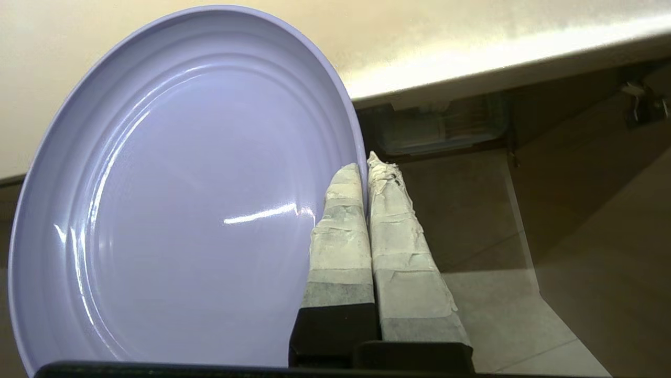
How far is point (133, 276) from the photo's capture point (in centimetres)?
17.9

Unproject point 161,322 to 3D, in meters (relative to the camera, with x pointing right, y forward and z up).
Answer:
(-0.087, 0.170, -0.065)

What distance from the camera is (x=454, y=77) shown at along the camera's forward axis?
193 millimetres

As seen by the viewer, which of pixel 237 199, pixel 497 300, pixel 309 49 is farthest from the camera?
pixel 497 300

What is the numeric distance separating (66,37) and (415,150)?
698 mm

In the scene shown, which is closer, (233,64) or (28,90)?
(233,64)

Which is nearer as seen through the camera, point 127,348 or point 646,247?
point 127,348

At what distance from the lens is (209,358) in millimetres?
158

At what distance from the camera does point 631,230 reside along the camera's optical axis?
1.208ft

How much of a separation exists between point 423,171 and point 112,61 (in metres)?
0.990

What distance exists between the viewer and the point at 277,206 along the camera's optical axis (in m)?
0.166

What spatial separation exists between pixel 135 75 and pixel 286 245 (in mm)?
128

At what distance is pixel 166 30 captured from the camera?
0.174 m

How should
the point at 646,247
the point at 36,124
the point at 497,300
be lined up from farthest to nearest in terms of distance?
the point at 497,300
the point at 646,247
the point at 36,124

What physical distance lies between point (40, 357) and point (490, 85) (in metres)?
0.278

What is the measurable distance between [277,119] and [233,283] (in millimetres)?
83

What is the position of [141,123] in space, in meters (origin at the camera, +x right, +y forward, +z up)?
(-0.111, 0.193, 0.040)

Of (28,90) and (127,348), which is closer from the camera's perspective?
(127,348)

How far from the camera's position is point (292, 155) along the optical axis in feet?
0.537

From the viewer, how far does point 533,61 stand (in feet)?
0.595

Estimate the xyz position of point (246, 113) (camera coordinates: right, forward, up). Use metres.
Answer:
(-0.046, 0.174, 0.040)

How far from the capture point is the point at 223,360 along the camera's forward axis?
155mm

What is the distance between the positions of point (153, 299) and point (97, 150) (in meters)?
0.092
